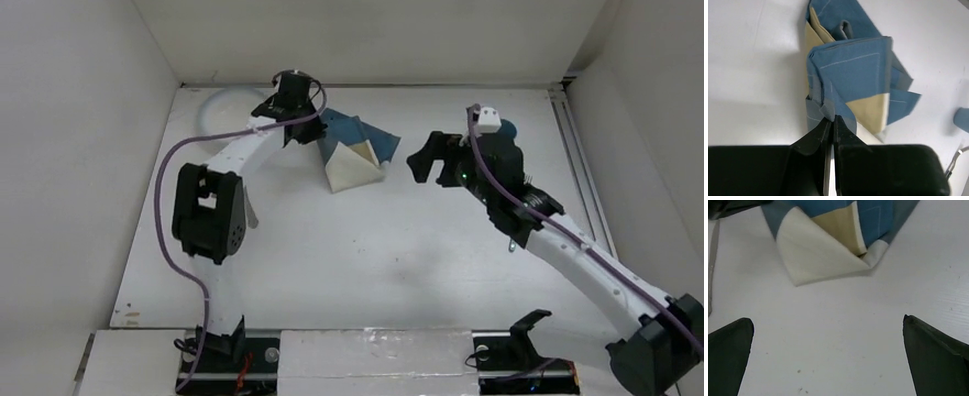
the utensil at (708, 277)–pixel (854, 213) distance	14in
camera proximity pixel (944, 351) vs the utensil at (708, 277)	pixel (944, 351)
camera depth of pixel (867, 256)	16in
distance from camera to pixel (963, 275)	14in
